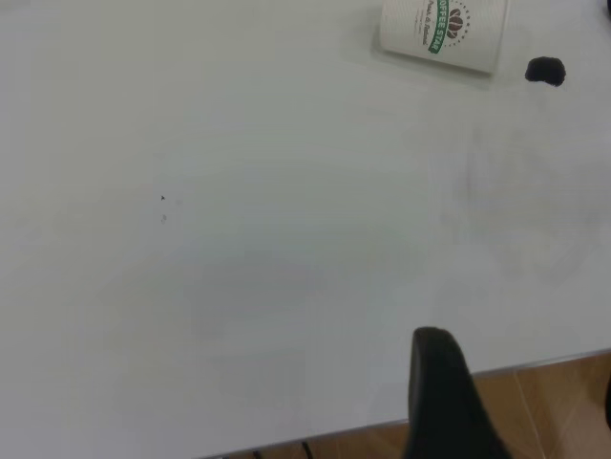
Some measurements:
> Of point <536, 427> and point <499, 38>, which sits deeper in the scene?
point <536, 427>
> Determine the distance from the cup @ <441, 33> to point <597, 188>. In millimeters, please. Just the number.
205
> Estimate the distance from the camera to the cup @ <441, 33>. In millimeters, please. Just the number.
556
> Which of point <392, 423> and point <578, 440> is at the greater distance from the camera?
point <578, 440>
